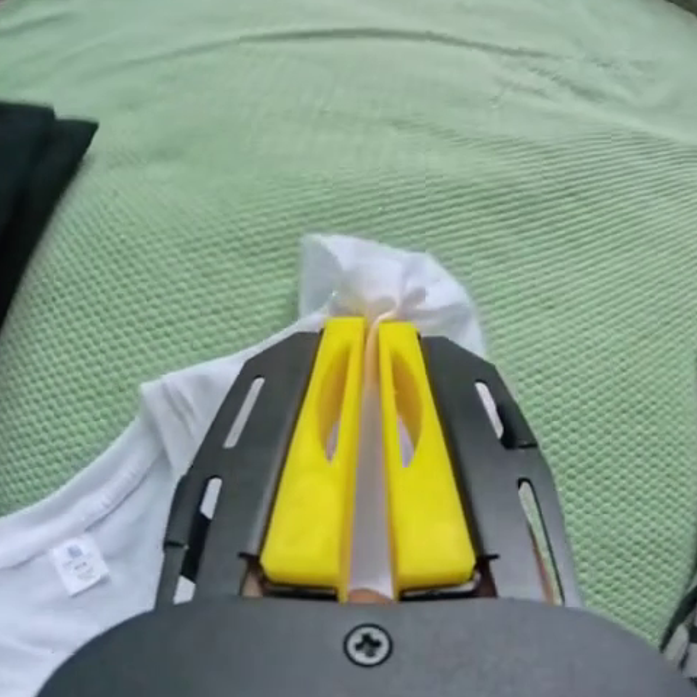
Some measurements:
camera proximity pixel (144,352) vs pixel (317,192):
pixel (144,352)
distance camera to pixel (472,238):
266 mm
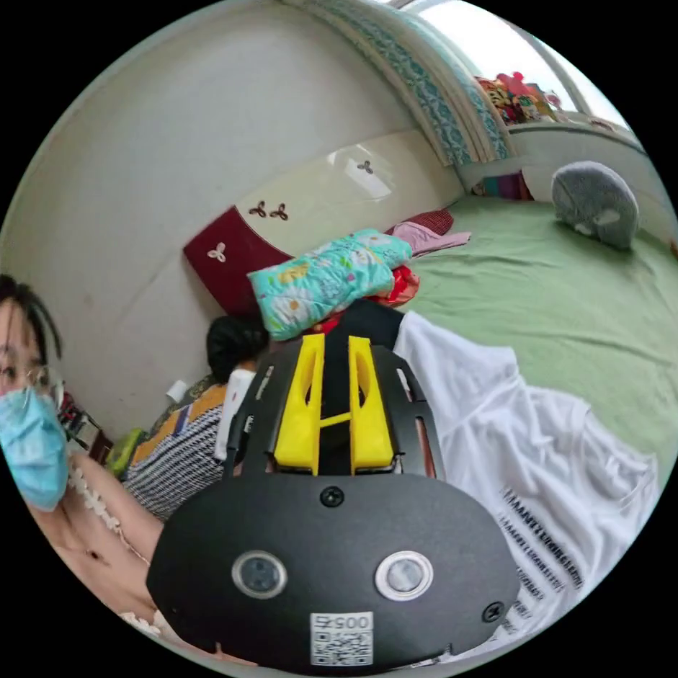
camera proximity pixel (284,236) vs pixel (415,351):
pixel (415,351)
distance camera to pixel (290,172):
785 mm
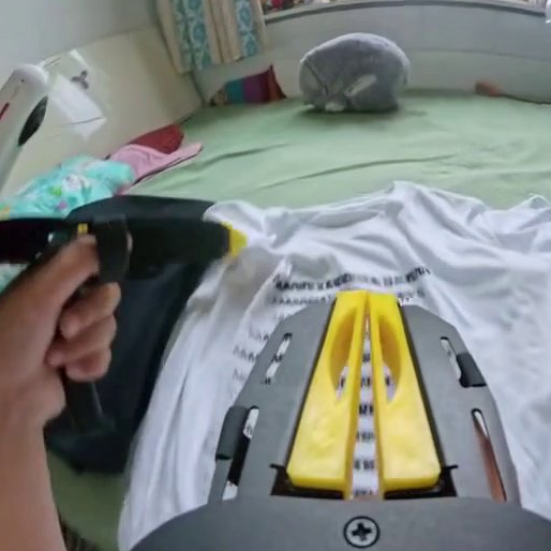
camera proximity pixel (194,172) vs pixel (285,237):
pixel (285,237)
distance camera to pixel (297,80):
1407 mm
